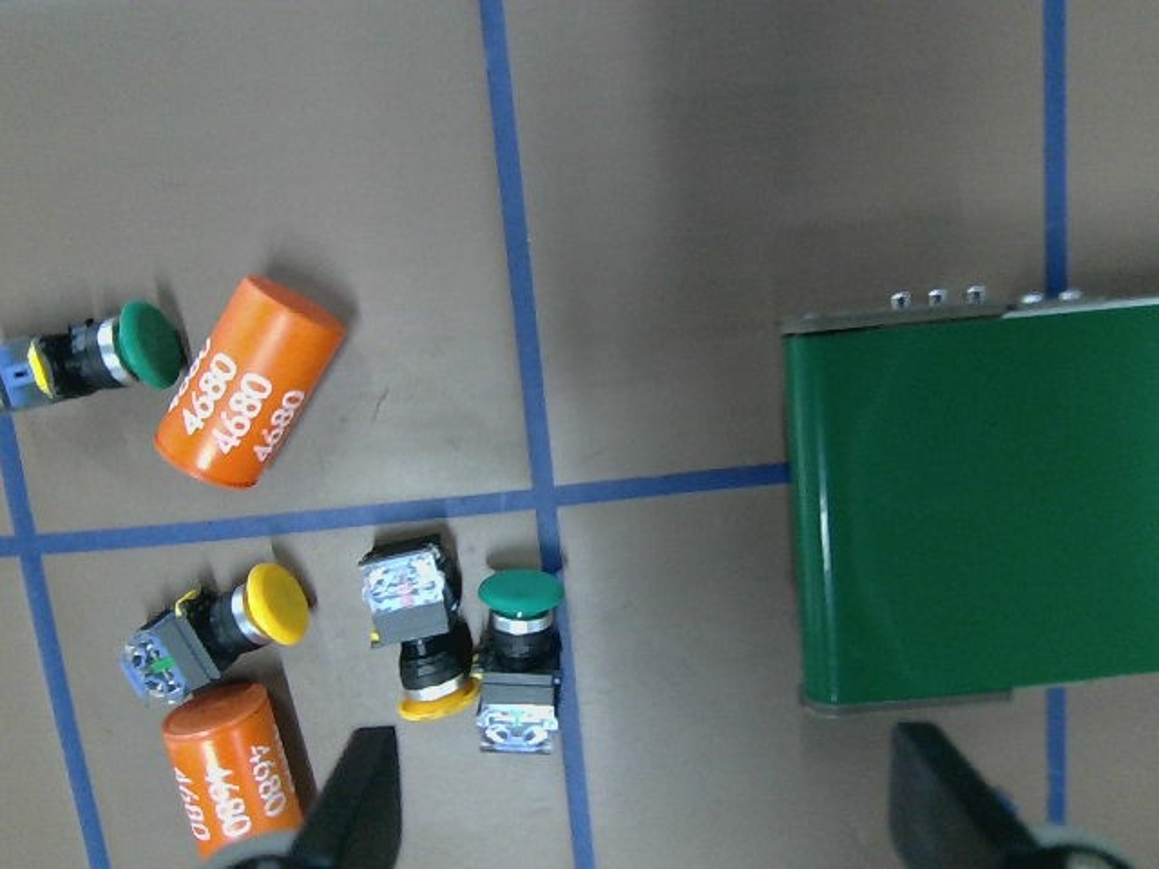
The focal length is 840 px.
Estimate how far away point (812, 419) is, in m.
0.32
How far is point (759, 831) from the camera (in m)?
0.42
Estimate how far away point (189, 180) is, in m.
0.36
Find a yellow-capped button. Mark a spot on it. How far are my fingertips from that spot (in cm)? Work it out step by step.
Where the fingertips would meet: at (649, 738), depth ≈ 16.0 cm
Yellow-capped button: at (276, 598), depth ≈ 37.1 cm
Ahead = object depth - fingertip depth = 37.1 - 16.0 = 21.1 cm
Right of the fingertips ≈ -15.0 cm
Down from the fingertips ≈ 1.5 cm
Straight-line distance = √(ahead² + right² + down²) = √(21.1² + (-15.0)² + 1.5²) = 25.9 cm
